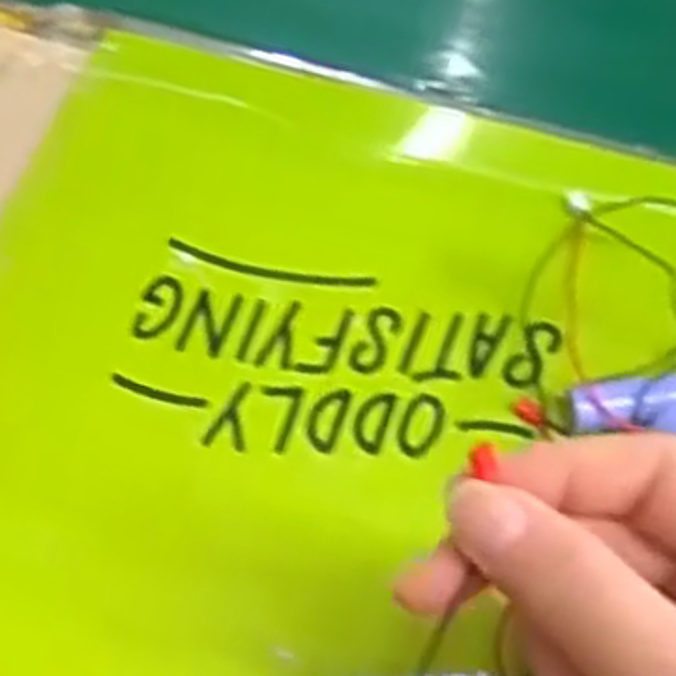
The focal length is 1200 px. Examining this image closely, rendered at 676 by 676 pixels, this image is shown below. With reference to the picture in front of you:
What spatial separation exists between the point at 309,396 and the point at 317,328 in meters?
0.02

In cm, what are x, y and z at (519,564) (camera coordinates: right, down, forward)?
(3.5, 4.5, 24.2)

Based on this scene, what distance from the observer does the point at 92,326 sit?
0.38 meters

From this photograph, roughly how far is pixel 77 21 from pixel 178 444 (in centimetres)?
18.3

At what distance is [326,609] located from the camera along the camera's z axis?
1.113 feet

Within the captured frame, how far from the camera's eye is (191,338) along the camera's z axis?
15.11 inches

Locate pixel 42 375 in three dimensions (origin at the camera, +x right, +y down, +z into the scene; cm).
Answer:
(-9.3, 1.2, 37.1)

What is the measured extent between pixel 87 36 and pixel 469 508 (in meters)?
0.28

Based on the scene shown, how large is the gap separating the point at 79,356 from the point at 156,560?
7.3 centimetres

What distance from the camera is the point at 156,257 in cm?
39.6

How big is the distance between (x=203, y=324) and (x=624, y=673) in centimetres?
19.6

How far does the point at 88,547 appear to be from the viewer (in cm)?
34.5

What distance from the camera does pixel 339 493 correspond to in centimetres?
35.9

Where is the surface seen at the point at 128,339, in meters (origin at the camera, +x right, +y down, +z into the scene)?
(-0.067, 0.001, 0.382)

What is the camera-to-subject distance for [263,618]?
338 mm

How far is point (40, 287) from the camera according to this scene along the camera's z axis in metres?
0.39

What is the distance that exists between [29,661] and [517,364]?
0.17 m

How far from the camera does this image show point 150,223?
0.40 meters
